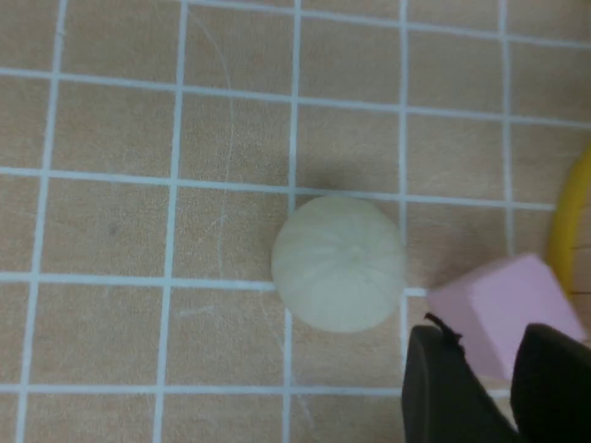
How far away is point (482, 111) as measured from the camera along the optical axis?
25.3 centimetres

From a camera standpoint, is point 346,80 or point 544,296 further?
point 346,80

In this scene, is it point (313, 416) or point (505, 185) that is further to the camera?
point (505, 185)

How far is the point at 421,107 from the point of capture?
0.248m

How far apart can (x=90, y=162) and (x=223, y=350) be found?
0.296 ft

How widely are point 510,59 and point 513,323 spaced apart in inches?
5.01

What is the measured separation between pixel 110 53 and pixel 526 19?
188 mm

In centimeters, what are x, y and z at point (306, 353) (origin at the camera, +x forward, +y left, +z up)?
(22.0, -0.4, -5.2)

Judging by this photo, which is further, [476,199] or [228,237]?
[476,199]

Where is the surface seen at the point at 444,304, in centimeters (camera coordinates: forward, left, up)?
(21.9, -5.8, -3.2)

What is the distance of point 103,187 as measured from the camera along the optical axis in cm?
21.5

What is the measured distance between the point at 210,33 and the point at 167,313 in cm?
11.7

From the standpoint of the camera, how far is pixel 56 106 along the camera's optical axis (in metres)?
0.216

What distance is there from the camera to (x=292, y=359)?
21.9 centimetres

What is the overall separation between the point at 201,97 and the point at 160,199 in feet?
0.151

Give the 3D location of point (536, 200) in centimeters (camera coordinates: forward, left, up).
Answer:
(25.1, -10.5, 0.9)

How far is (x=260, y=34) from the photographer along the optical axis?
23.8 centimetres

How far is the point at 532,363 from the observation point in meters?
0.107

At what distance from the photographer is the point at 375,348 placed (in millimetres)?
226

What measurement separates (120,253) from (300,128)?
0.294ft

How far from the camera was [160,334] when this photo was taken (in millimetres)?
210
